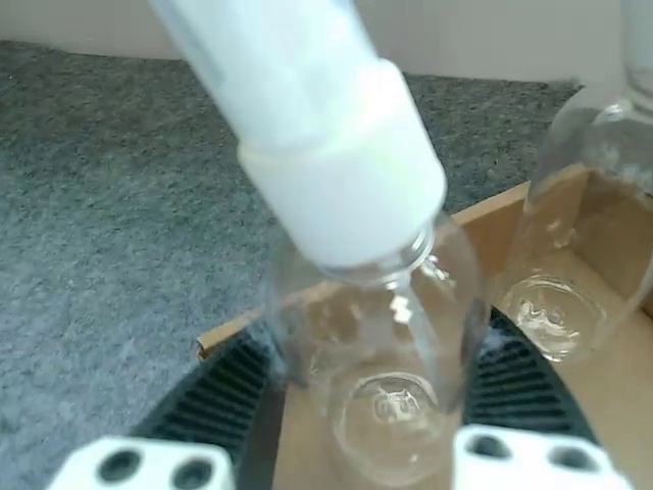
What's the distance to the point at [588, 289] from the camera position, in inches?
7 in.
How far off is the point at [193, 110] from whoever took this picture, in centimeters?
30 cm.
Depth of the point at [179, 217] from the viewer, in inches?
9 in.
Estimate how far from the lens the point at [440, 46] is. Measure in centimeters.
28 cm.
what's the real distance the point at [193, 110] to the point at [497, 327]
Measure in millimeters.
249 mm.
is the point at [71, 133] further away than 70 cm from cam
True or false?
False.
